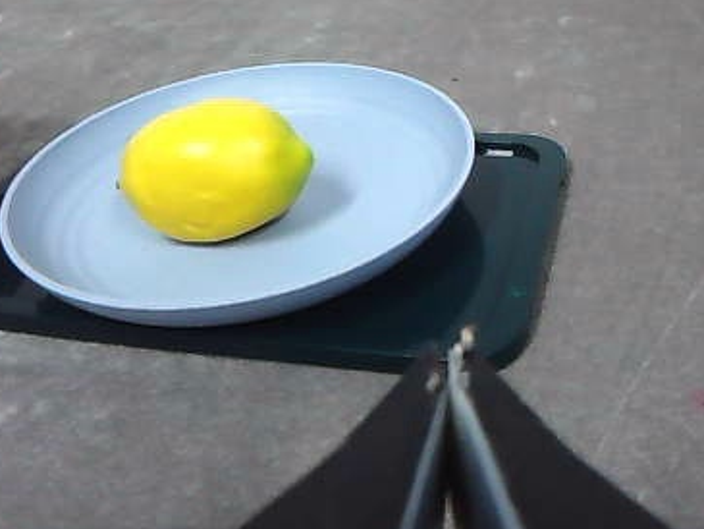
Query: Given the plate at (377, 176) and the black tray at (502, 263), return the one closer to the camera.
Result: the black tray
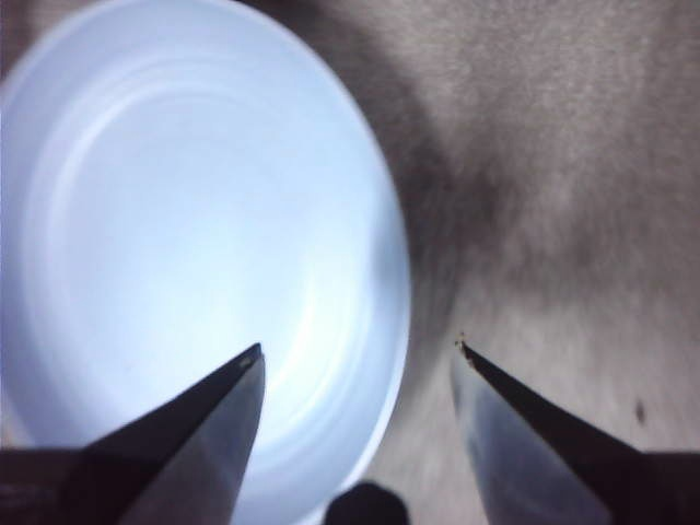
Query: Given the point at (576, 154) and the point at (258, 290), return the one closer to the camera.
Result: the point at (576, 154)
